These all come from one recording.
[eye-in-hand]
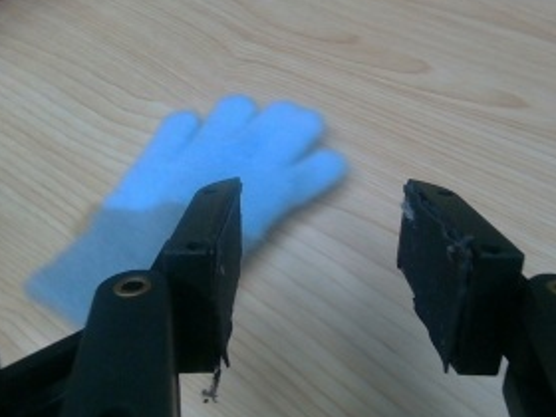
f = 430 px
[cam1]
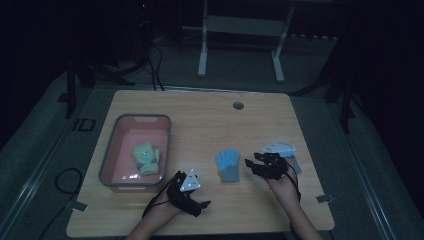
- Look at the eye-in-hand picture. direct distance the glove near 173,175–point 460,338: 0.13 m.
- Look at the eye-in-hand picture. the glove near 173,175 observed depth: 0.18 m.
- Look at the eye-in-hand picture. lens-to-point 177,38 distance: 0.25 m.
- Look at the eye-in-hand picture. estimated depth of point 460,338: 0.08 m.
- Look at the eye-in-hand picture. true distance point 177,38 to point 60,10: 0.09 m.
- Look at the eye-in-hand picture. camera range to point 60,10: 0.27 m.
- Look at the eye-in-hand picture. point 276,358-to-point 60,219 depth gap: 0.03 m.
